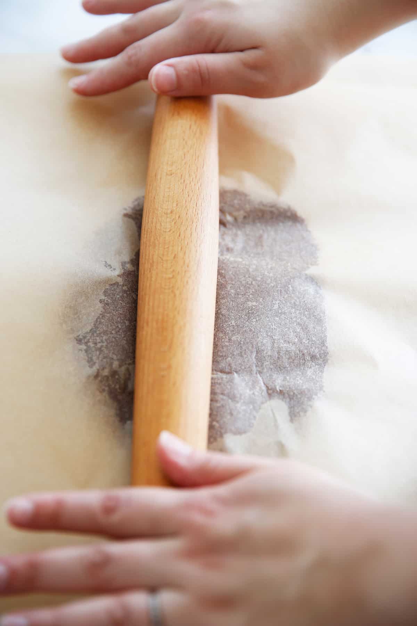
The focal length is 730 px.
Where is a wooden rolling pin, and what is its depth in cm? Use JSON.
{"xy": [176, 283], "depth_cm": 42.6}
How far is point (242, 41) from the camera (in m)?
0.517
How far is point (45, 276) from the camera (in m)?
0.464
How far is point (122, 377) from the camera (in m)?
0.433
